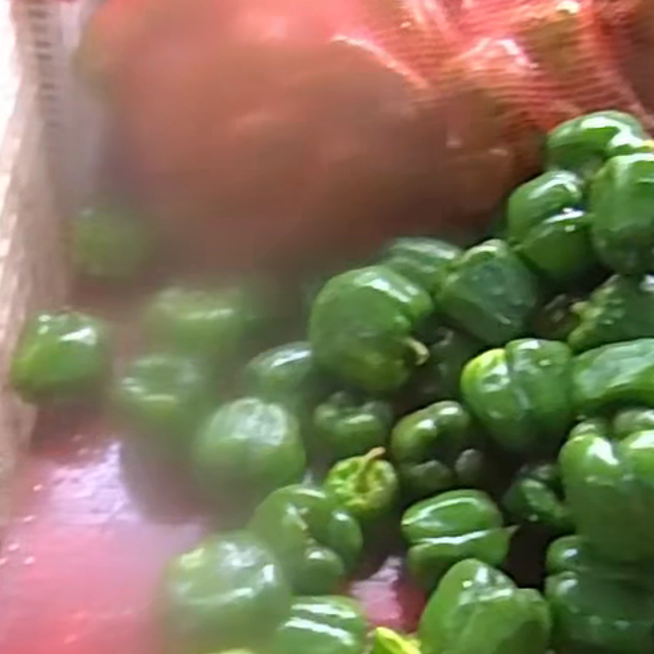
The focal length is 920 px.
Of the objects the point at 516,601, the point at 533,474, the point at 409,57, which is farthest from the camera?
the point at 409,57

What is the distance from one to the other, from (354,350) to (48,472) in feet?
0.894

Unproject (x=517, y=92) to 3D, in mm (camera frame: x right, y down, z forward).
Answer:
(155, -191, 745)

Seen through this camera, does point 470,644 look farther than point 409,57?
No

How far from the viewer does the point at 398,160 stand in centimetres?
75.9

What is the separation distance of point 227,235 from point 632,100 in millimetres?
364

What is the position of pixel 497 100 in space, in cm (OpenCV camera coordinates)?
(13.9, -18.5, 74.4)

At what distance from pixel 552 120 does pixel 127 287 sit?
417mm

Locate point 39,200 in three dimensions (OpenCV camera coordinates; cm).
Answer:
(-30.8, -13.6, 99.1)

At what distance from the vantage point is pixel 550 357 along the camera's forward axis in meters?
0.642

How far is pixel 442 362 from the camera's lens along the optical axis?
72.2 cm

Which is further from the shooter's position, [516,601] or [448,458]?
[448,458]

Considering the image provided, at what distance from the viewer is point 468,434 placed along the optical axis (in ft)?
2.168

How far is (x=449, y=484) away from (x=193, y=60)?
0.397m

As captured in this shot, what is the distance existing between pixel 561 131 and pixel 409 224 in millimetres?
149

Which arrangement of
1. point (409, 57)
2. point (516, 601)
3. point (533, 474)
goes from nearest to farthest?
point (516, 601), point (533, 474), point (409, 57)

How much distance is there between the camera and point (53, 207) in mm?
1028

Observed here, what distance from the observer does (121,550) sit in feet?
2.236

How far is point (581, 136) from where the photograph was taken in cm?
71.7

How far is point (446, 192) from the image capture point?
0.781 m

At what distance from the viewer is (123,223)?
85.3cm

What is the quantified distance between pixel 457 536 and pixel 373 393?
0.423 feet
